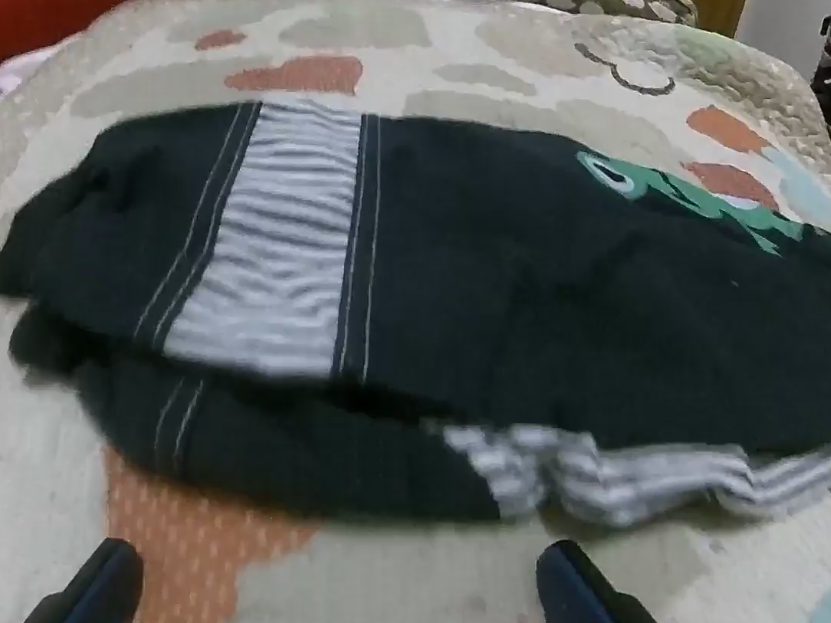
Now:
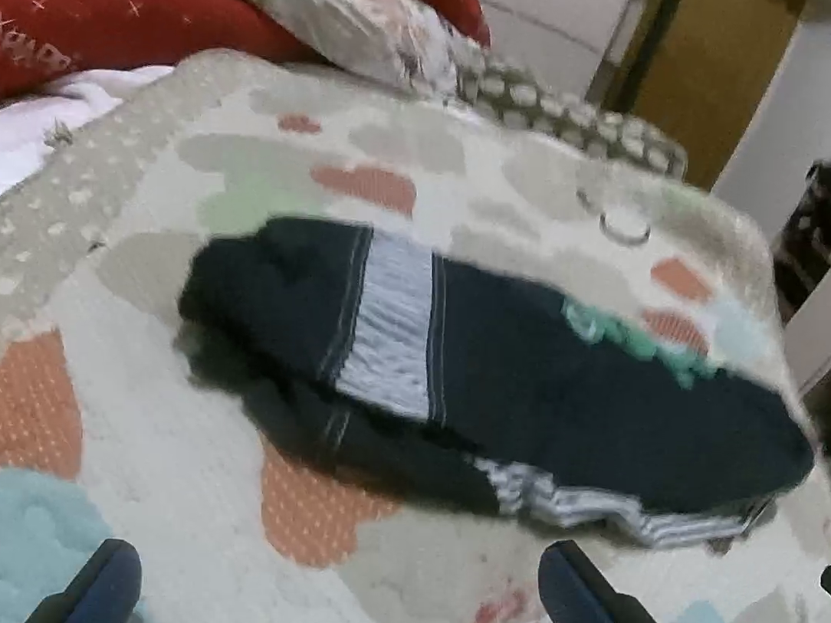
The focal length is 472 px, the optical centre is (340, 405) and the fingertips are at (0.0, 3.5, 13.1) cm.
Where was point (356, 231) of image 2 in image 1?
[233, 112]
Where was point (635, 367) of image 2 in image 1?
[699, 233]
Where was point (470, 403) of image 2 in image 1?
[418, 332]
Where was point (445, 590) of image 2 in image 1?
out of view
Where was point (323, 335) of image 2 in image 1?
[154, 275]
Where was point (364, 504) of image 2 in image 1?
[251, 536]
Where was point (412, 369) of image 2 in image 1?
[321, 285]
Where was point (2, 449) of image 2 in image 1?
out of view
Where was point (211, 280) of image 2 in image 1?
[24, 240]
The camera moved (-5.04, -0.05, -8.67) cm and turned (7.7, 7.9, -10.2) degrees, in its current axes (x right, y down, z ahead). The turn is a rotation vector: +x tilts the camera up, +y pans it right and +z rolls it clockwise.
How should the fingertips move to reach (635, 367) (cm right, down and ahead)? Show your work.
Same point in image 1: (699, 233)
Lens distortion: too large to triangulate
Estimated depth ~ 25.7 cm
Right of the camera ~ 18.7 cm
Down from the camera ~ -2.4 cm
Offset = (right, down, depth) - fingertips = (18.7, -2.4, 25.7) - (0.0, 3.5, 13.1) = (18.7, -5.9, 12.6) cm
Between the fingers? no
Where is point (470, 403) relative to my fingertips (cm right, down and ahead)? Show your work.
Same point in image 1: (418, 332)
Lens distortion: small
With the camera's turn undone = (418, 332) rotated by (-7.7, -7.9, 10.2) degrees = (358, 405)
Disparity in x = 358 - 470 = -112 px
Pixels from centre = 358 - 340 = 18 px
Depth = (focal length * move right - pixels from centre * move ahead) / disparity = (472 * (-5.04) - 18 * (-8.67)) / (-112) = (-2378.88 - (-156.06)) / (-112) = -2222.82 / (-112) = 19.8 cm
Right of the camera = (x - centre x) * depth / focal length = (470 - 340) * 19.8 / 472 = 5.5 cm
Down from the camera = (y - centre y) * depth / focal length = (403 - 405) * 19.8 / 472 = -0.1 cm
Offset = (right, down, depth) - fingertips = (5.5, -0.1, 19.8) - (0.0, 3.5, 13.1) = (5.5, -3.6, 6.7) cm
Between the fingers? no
